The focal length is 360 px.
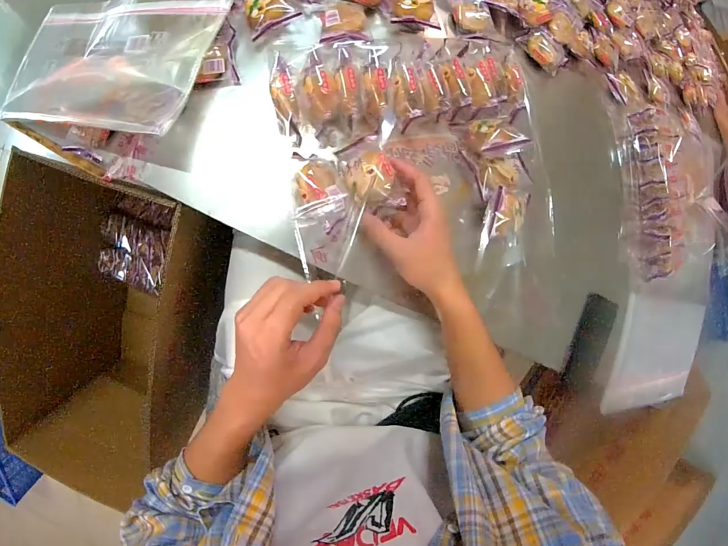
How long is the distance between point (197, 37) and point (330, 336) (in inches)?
14.48

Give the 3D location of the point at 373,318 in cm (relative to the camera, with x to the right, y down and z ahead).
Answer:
(1.4, 6.2, 48.1)

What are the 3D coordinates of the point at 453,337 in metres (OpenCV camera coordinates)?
(0.094, 0.068, 0.362)

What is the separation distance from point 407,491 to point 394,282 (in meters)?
0.240

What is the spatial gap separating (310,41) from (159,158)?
0.249 metres

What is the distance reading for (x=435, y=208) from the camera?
35.1cm

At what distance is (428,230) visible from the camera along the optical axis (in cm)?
35.2

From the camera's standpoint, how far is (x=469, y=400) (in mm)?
368

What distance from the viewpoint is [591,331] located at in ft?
1.683

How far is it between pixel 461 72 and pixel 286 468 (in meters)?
0.504

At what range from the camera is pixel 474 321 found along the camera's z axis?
0.350 m

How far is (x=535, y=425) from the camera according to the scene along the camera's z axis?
32.8cm

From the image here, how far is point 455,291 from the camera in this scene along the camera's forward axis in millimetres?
351

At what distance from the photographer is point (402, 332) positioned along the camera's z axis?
0.463 m

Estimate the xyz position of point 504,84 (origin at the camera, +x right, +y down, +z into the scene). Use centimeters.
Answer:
(18.4, -23.9, 38.4)

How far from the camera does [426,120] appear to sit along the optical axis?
41.7cm
